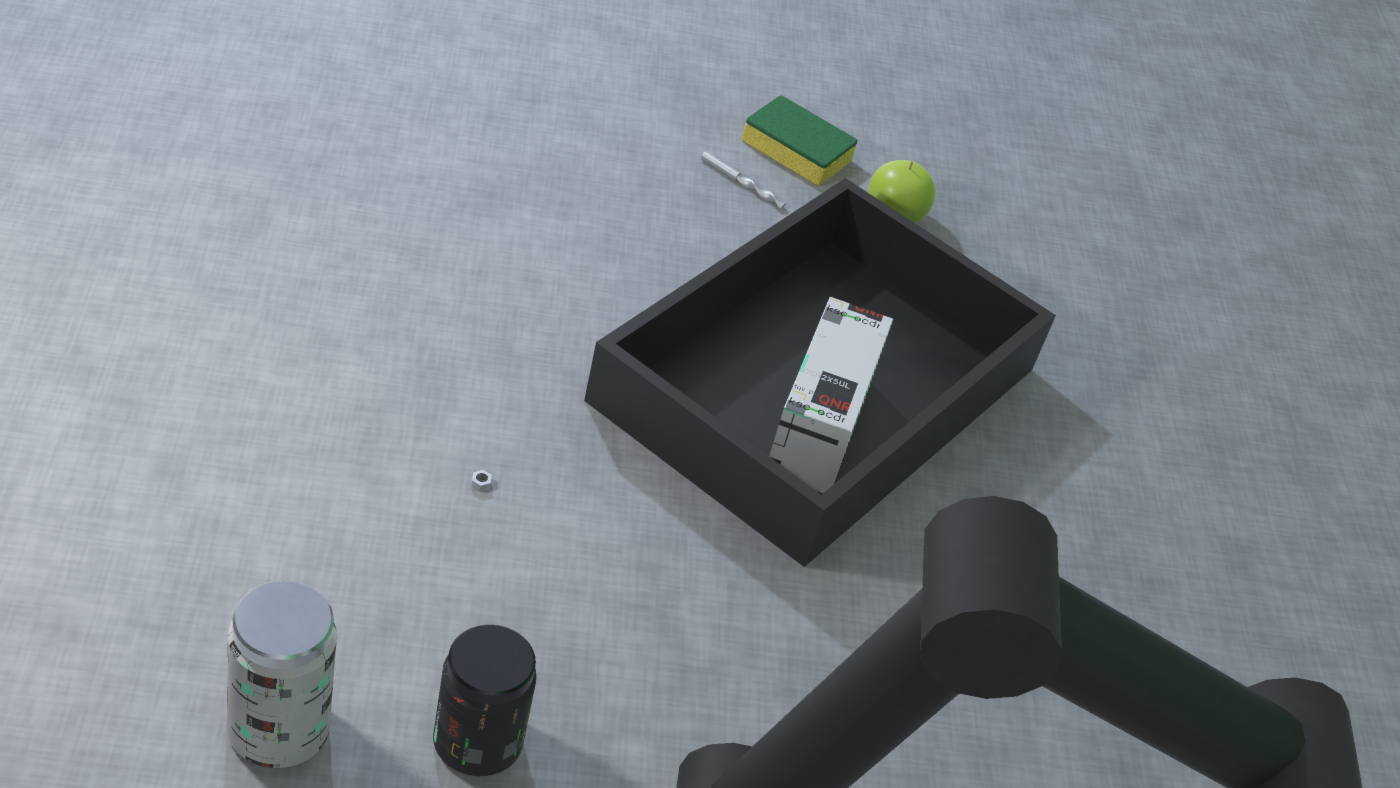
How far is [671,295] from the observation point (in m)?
1.706

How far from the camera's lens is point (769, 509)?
159.6 cm

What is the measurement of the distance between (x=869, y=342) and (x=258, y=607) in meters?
0.638

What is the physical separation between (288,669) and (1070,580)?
0.715m

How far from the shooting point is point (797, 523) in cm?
158.1

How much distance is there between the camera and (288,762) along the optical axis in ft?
4.461

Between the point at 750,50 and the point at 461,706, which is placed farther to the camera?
the point at 750,50

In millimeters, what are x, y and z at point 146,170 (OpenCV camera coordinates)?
(-539, -218, 1807)

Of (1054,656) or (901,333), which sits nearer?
(1054,656)

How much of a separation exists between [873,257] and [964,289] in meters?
0.109

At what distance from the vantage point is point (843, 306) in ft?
5.643

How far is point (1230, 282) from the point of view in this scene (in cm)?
200.3

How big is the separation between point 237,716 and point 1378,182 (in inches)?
59.25

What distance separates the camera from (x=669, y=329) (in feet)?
5.650

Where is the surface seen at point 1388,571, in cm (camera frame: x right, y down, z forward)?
(64.3, 16.6, 173.3)

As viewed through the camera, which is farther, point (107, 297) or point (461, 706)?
point (107, 297)

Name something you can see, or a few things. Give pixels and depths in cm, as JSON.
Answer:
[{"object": "sponge", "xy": [799, 140], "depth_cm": 198.9}]

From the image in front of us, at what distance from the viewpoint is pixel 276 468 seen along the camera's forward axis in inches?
61.85
